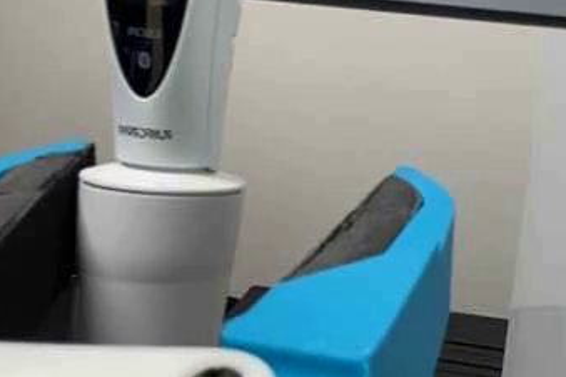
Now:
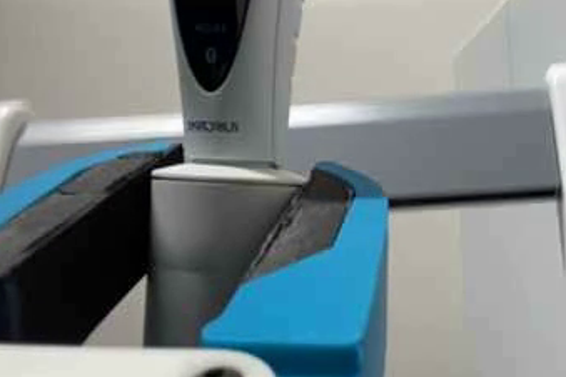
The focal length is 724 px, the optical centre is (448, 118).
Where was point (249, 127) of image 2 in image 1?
moved
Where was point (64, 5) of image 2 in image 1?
out of view
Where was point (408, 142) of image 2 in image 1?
out of view
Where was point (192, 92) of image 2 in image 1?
moved
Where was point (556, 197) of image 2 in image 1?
out of view
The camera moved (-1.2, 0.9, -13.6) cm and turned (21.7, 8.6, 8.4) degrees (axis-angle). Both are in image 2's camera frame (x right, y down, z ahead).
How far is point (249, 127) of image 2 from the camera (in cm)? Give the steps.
In image 1: it moved, so can't triangulate
Depth ≈ 12.7 cm
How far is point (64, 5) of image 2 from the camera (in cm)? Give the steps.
In image 1: out of view, so can't triangulate
Depth ≈ 103.7 cm
